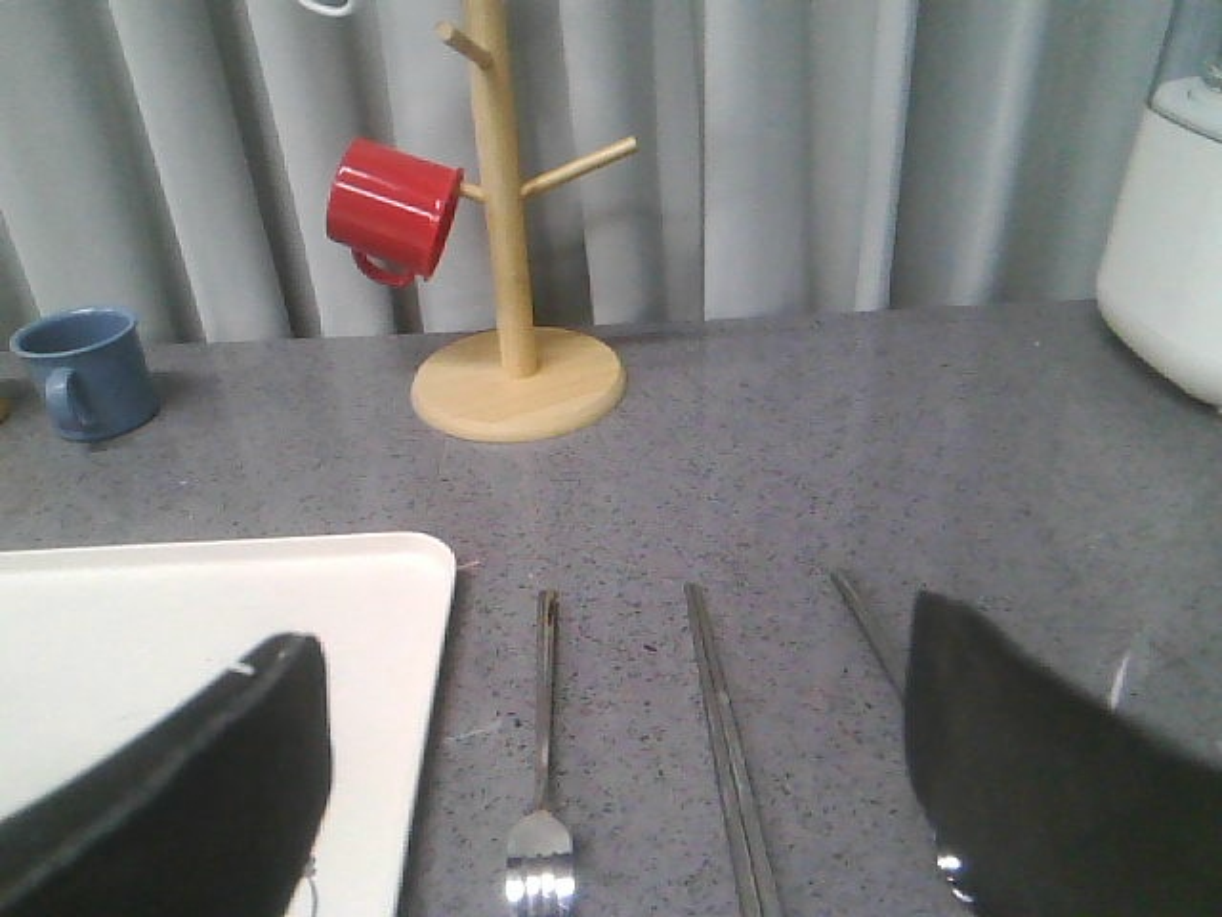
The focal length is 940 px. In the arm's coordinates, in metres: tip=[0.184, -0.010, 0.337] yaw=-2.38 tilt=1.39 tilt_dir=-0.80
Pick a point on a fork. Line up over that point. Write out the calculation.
Fork: pixel (541, 883)
Where the gripper would land: below the image
Gap right in the image ≈ -0.048 m
Gap up in the image ≈ 0.128 m
Image right, in the arm's axes = (cos(yaw), sin(yaw)) = (cos(-2.38), sin(-2.38)) = (-0.724, -0.690)
Image up, in the arm's axes = (-sin(yaw), cos(yaw)) = (0.690, -0.724)
Move = gap right × image right + gap up × image up = -0.048 × (-0.724, -0.690) + 0.128 × (0.690, -0.724) = (0.123, -0.060) m
Target = tip + move = (0.184, -0.010) + (0.123, -0.060) = (0.307, -0.070) m
Length of the move = √(0.123² + (-0.060)²) = 0.137 m
Already lined up (within 0.02 m)? 0.137 ≥ 0.02, so no
